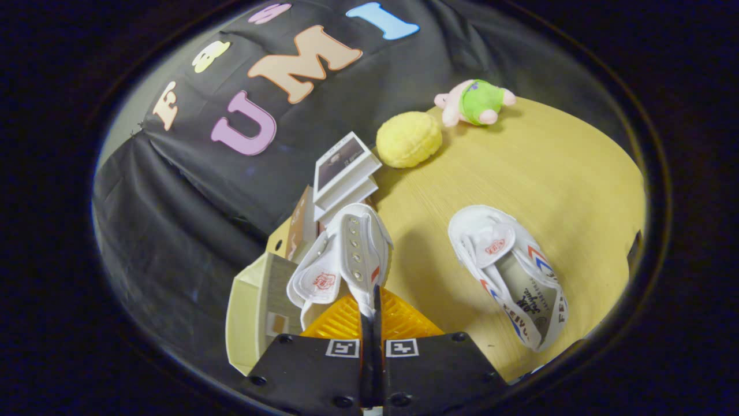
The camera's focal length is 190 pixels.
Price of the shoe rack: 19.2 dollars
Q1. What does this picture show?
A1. Your gripper is holding a white shoe above a pale wooden surface, with another white shoe, soft toys and some boxes nearby.

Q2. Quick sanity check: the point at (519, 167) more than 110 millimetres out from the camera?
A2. yes

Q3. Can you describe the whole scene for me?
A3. You are looking through a fisheye lens at a light wooden surface, with a white shoe in your gripper and a similar one lying to the right. A fluffy yellow plush and a pink and green soft toy sit further back, and some boxes are on the left. Behind them is black cloth with colorful letters on it.

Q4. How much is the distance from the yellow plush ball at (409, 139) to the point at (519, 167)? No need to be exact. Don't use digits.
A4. two hundred thirty-five millimetres

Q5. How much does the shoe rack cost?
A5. The shoe rack costs 19.2 dollars.

